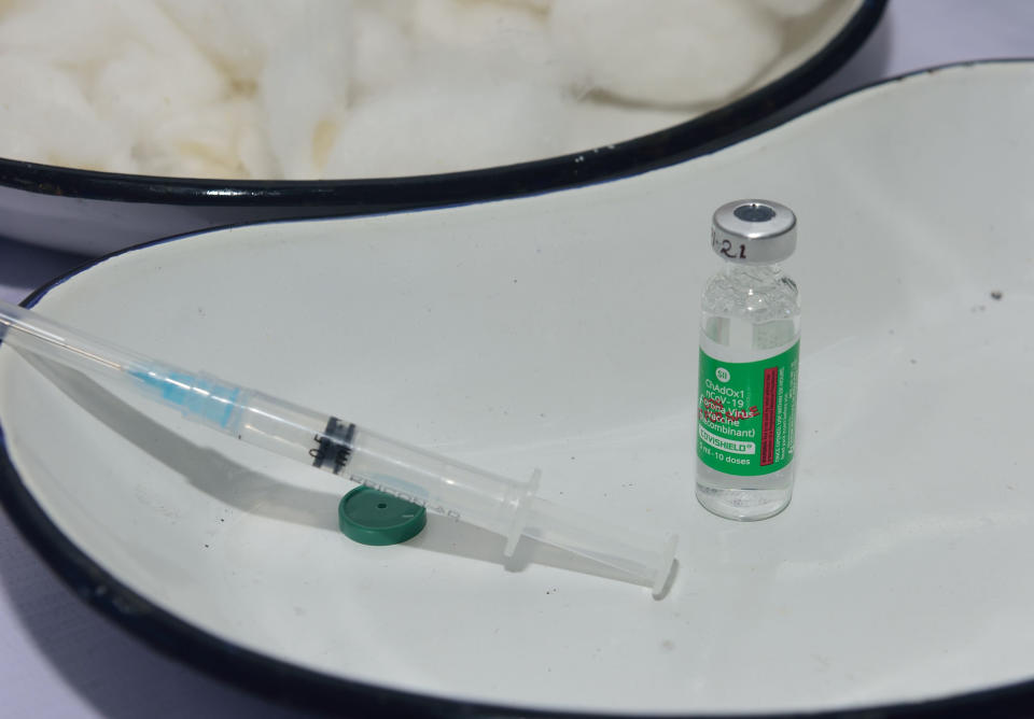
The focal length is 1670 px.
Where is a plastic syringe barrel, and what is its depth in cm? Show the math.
Pixel: (411, 475)
Edges: (144, 380), (670, 565)
Size in the image = √((670 - 144)² + (565 - 380)²) = 558 px
Actual size ≈ 8.6 cm
Distance = focal length · actual size / size in the image = 1670 · 8.6 / 558 = 25.7 cm
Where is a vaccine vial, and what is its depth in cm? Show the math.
Pixel: (749, 364)
Edges: (742, 519), (755, 200)
Size in the image = √((755 - 742)² + (519 - 200)²) = 319 px
Actual size ≈ 5.1 cm
Distance = focal length · actual size / size in the image = 1670 · 5.1 / 319 = 26.7 cm
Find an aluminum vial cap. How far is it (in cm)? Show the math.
Pixel: (754, 231)
Edges: (711, 231), (796, 233)
Size in the image = √((796 - 711)² + (233 - 231)²) = 85 px
Actual size ≈ 1.3 cm
Distance = focal length · actual size / size in the image = 1670 · 1.3 / 85 = 25.5 cm
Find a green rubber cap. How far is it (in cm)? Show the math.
Pixel: (379, 518)
Edges: (337, 511), (425, 523)
Size in the image = √((425 - 337)² + (523 - 511)²) = 89 px
Actual size ≈ 1.4 cm
Distance = focal length · actual size / size in the image = 1670 · 1.4 / 89 = 26.3 cm
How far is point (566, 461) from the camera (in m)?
0.282
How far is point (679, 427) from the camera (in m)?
0.289
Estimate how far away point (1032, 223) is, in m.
0.309
